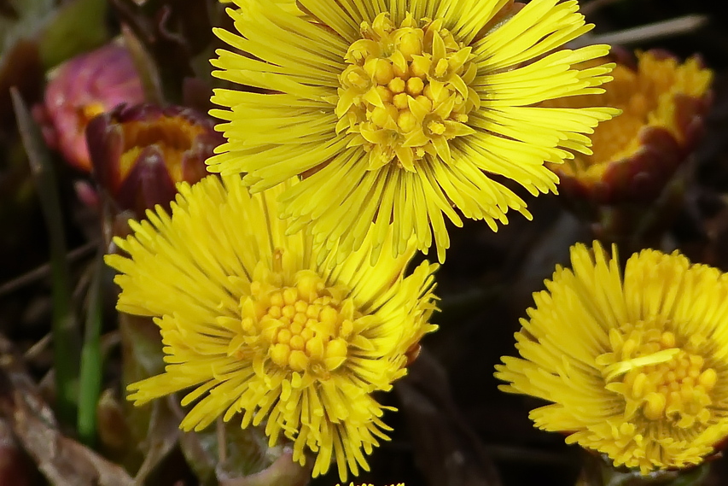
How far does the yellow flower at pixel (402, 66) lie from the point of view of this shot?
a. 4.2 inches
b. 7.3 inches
a
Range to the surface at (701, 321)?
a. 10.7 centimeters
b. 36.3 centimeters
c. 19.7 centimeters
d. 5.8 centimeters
a
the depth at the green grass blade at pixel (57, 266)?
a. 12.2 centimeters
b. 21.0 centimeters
a
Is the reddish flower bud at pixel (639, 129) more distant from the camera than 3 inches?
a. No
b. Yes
b
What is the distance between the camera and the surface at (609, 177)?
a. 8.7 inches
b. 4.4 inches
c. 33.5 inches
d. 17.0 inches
b
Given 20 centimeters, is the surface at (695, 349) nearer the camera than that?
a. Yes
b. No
a
